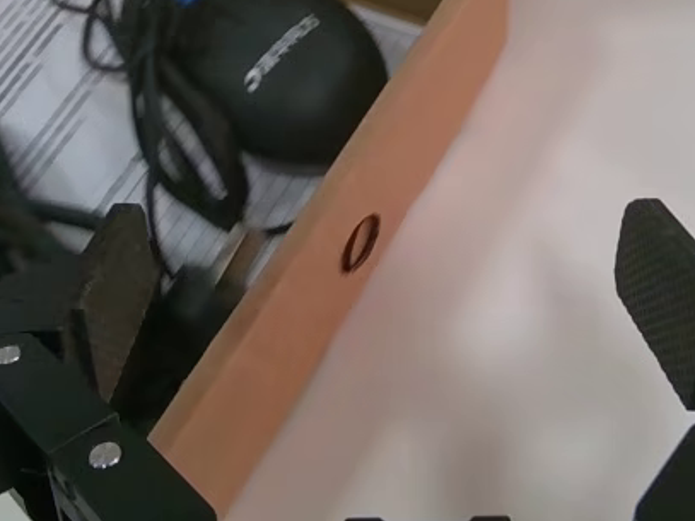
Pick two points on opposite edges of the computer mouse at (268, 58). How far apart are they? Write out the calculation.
True span ≈ 5.1 cm
Edge pixels: (212, 100), (343, 2)
Apparent span = √((343 − 212)² + (100 − 2)²) = 164 px
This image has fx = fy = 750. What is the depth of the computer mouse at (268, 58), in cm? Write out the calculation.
Distance = focal length × true span ÷ apparent span = 750 × 5.1 ÷ 164 = 23.3 cm
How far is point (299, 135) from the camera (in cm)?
22.3
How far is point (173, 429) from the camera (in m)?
0.165
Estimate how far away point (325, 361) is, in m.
0.229
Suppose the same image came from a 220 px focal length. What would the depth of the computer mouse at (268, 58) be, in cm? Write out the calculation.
Distance = focal length × true span ÷ apparent span = 220 × 5.1 ÷ 164 = 6.8 cm
